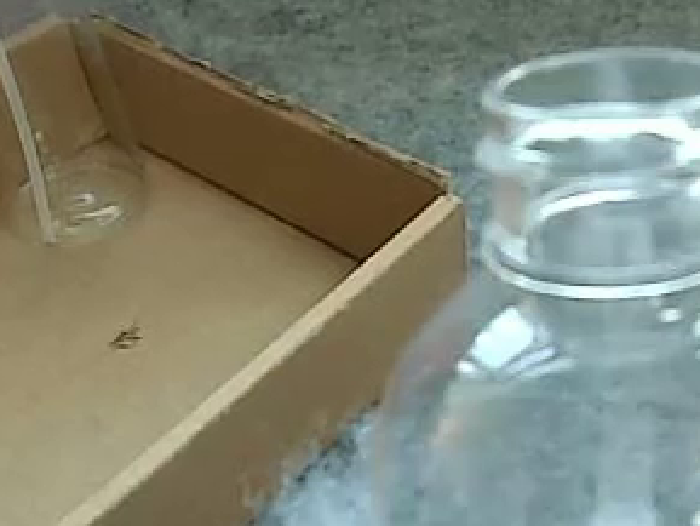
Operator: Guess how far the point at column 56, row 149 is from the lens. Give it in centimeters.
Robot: 31.3 centimeters.
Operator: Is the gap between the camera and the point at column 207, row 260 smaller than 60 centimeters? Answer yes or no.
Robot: Yes.
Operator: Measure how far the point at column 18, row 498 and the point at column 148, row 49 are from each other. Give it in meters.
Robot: 0.131 meters.
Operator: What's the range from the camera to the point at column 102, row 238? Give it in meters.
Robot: 0.321 meters.
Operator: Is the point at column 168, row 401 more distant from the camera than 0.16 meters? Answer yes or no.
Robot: Yes.
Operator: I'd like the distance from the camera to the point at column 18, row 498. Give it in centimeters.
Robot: 25.8 centimeters.
